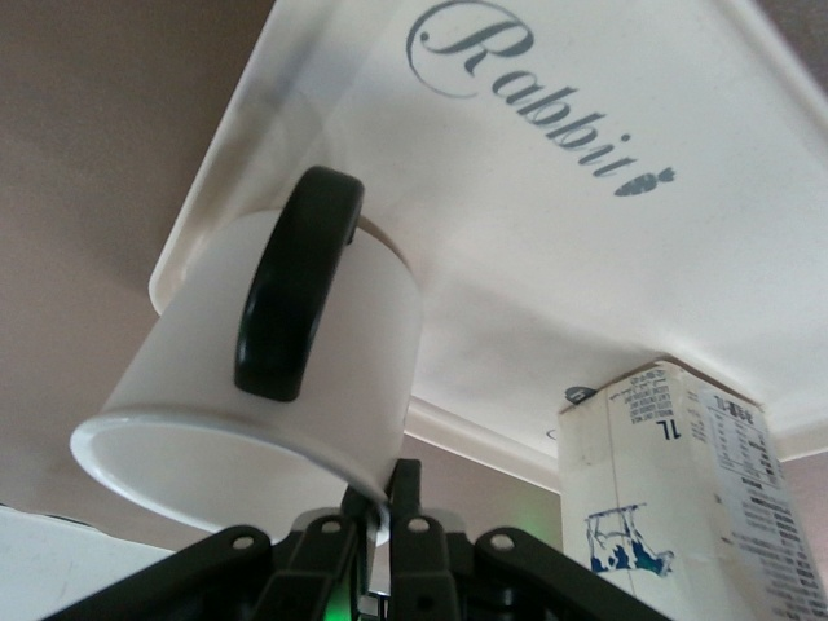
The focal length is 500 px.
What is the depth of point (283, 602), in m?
0.087
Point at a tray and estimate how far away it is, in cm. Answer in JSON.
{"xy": [545, 246], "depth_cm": 17.6}
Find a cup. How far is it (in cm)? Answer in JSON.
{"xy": [264, 368], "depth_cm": 11.3}
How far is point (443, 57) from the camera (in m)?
0.129
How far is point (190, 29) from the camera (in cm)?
13.1
